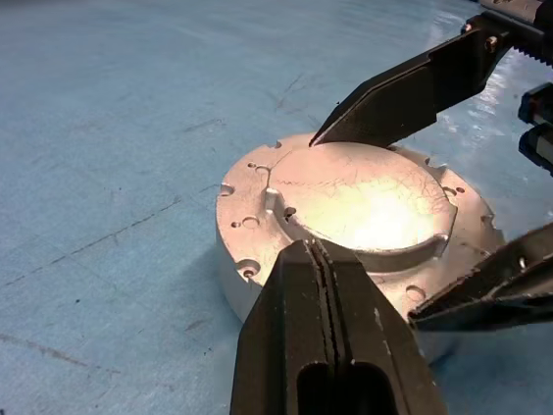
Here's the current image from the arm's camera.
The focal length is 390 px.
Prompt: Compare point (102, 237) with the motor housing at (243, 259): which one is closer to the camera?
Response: the motor housing at (243, 259)

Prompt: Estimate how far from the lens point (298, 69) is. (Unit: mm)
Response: about 324 mm

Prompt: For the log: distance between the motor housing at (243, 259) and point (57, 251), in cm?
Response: about 8.4 cm

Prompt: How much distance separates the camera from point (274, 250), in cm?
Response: about 11.2 cm

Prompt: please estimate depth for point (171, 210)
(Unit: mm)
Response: about 172 mm

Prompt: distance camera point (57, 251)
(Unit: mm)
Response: about 148 mm

